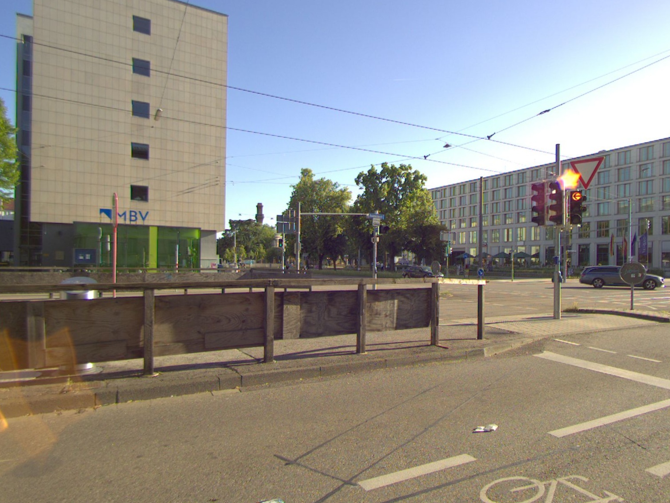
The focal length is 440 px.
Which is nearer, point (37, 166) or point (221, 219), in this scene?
point (37, 166)

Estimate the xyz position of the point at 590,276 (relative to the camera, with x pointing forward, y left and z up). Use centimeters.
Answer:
(2897, -1747, -164)

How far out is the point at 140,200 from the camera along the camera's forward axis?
36801 mm

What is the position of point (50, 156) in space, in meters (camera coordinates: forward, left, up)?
(34.06, 21.21, 6.83)

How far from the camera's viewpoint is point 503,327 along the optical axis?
919cm

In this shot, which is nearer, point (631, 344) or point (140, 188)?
point (631, 344)

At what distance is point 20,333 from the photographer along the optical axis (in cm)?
463

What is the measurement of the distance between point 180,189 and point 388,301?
34.9 m

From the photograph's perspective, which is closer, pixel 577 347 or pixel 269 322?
pixel 269 322

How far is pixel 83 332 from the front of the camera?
486cm

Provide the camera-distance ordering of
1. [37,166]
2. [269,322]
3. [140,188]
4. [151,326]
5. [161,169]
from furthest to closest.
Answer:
[140,188] > [161,169] > [37,166] > [269,322] > [151,326]

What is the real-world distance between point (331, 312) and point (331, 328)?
8.8 inches

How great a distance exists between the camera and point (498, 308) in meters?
13.7

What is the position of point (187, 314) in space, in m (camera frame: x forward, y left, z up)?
(5.39, 1.78, -0.74)

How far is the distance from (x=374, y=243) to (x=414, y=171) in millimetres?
12607

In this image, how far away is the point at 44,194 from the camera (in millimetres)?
33860

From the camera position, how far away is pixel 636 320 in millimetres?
10422

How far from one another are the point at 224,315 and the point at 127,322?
1074 mm

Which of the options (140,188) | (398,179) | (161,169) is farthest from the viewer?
(398,179)

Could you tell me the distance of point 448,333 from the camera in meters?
8.05

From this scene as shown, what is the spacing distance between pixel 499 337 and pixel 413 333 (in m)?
1.56

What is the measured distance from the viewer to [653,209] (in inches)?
2899

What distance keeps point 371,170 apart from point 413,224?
1212 centimetres
